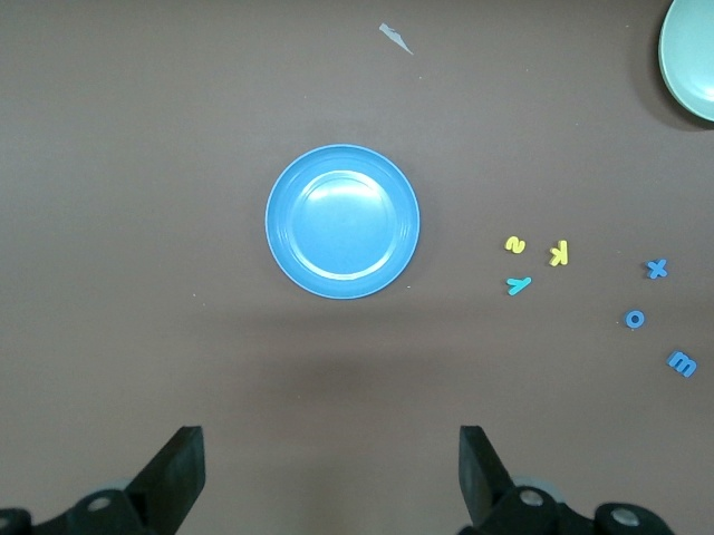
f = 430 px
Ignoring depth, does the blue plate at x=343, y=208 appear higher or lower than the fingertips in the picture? Higher.
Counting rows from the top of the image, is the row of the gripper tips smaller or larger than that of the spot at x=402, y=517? Smaller.
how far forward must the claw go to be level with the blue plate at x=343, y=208 411 millimetres.
